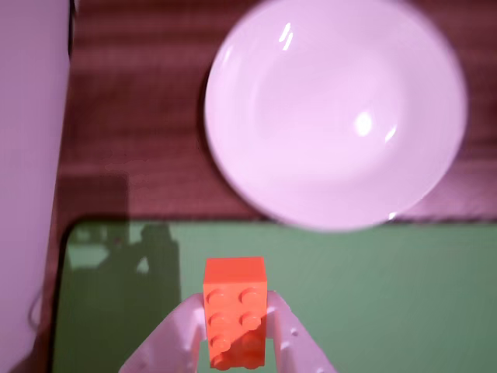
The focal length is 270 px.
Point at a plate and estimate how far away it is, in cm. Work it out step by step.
Position in the image: (335, 97)
Edges: (205, 115), (466, 115)
Apparent span = 466 - 205 = 261 px
True span ≈ 19.0 cm
Distance from the camera = focal length × true span / apparent span = 270 × 19.0 / 261 = 19.7 cm
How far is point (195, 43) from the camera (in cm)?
25.2
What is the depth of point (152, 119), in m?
0.242
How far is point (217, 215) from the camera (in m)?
0.217
